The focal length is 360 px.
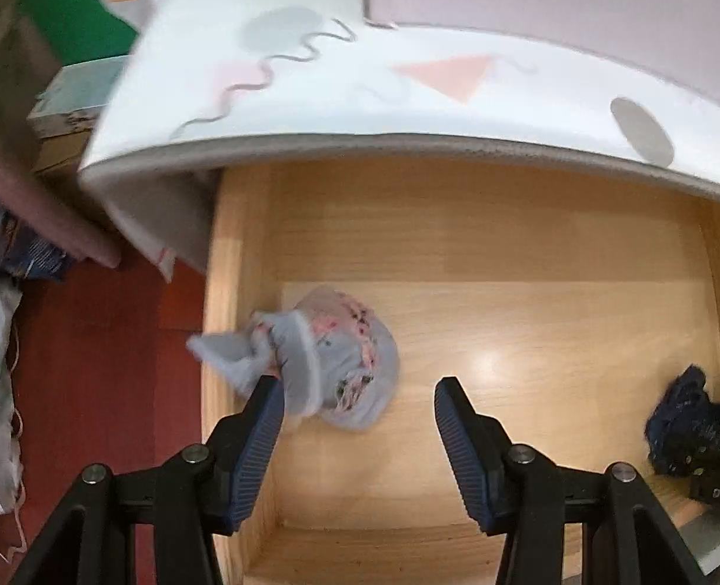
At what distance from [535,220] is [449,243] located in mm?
69

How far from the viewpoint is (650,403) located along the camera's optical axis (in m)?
0.20

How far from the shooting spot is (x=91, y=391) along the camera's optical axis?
0.51 m

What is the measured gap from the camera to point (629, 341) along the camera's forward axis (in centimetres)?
21.3

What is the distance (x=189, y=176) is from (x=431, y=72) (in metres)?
0.13

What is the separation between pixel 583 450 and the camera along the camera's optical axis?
199 mm

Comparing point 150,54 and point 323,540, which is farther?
point 323,540

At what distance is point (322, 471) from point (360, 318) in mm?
99

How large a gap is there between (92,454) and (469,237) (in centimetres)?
71.0

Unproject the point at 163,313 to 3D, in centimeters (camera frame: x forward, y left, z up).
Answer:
(54.1, 32.9, -3.7)

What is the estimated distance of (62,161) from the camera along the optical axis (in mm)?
361

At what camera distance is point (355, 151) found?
3.85 inches

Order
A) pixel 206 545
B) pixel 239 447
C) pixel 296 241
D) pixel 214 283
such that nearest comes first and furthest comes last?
1. pixel 206 545
2. pixel 239 447
3. pixel 214 283
4. pixel 296 241

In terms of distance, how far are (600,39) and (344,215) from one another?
7.32 inches

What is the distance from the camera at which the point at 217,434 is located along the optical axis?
84 millimetres

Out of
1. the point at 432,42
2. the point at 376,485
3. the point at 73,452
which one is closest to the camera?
the point at 432,42

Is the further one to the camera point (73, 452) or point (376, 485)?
point (73, 452)

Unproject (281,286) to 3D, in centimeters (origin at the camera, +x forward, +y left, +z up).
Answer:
(22.6, 5.0, 0.4)

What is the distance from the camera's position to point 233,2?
112 millimetres

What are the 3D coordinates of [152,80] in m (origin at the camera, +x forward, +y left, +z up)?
(0.102, 0.078, 0.079)

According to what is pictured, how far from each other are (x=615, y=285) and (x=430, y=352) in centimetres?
15.4

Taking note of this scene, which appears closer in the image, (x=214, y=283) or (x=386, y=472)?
(x=214, y=283)

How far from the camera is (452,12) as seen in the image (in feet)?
0.33
